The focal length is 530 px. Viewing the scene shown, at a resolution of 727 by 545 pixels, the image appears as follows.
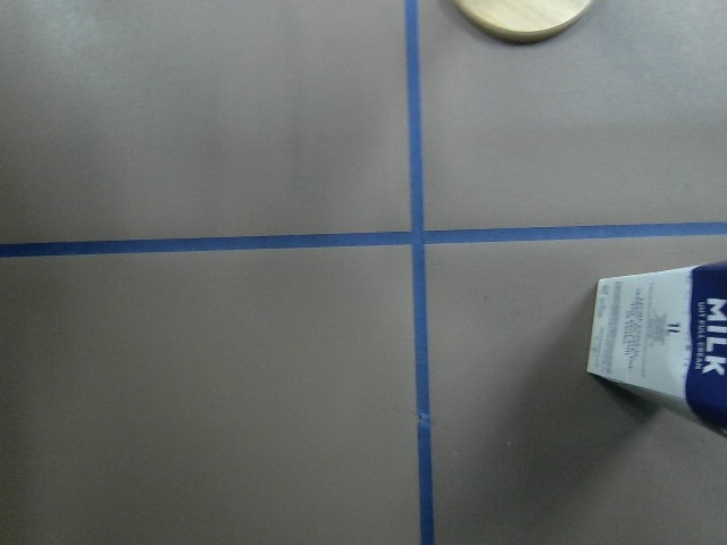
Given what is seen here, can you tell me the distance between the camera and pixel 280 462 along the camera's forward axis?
388mm

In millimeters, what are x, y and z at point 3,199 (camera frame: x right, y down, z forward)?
(-271, -57, 396)

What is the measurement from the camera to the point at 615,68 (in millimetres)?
400

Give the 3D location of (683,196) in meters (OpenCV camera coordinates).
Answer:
(0.240, -0.059, 0.396)

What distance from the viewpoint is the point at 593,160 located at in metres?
0.40

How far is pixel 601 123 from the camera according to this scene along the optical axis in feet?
1.31

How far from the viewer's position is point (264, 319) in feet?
1.29

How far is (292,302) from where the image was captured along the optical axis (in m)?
0.39

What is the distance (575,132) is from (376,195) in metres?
0.16

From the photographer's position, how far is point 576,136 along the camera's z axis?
398 millimetres

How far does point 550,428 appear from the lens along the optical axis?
389mm

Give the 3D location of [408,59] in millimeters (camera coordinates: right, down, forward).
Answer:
(34, -164, 400)

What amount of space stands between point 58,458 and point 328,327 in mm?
221

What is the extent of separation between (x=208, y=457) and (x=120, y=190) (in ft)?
0.69

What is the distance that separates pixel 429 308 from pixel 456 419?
84 mm

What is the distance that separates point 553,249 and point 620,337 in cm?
8.1

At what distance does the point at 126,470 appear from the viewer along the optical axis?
38.7 cm

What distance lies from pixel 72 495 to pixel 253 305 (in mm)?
192
